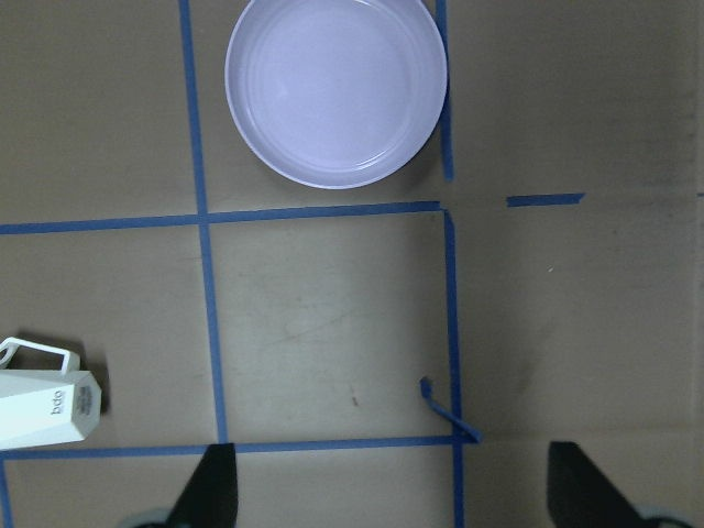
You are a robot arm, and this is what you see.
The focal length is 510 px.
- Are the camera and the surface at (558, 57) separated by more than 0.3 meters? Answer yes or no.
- yes
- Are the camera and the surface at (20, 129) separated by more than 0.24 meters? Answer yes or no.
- yes
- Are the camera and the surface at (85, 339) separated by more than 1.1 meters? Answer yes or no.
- no
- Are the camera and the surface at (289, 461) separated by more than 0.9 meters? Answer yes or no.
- no
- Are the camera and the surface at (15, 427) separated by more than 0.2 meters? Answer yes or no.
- yes
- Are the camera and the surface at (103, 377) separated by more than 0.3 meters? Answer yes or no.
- yes
